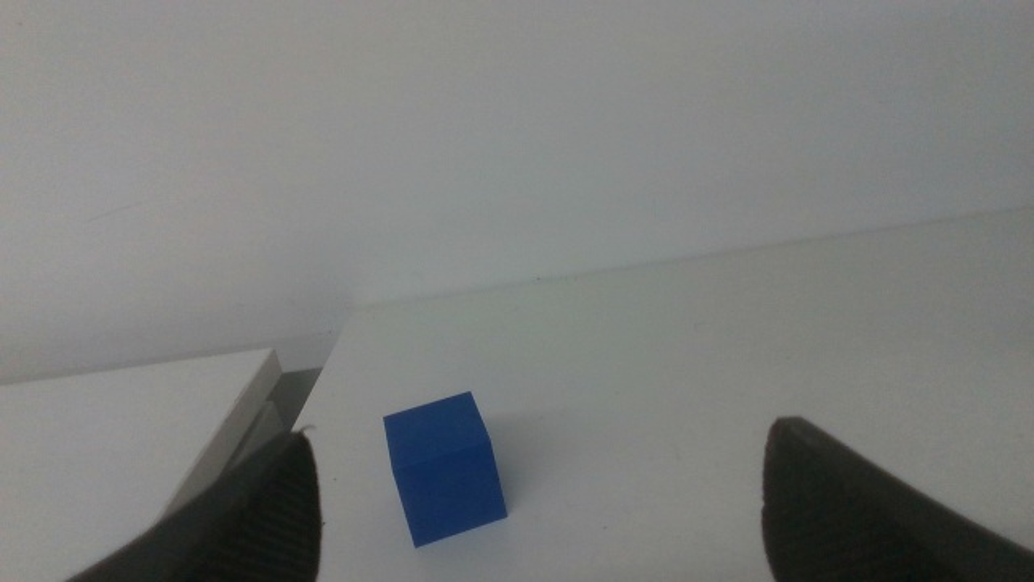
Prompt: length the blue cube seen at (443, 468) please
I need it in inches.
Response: 3

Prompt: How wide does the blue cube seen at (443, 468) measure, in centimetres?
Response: 5

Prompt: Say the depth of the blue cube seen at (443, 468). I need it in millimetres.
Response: 359

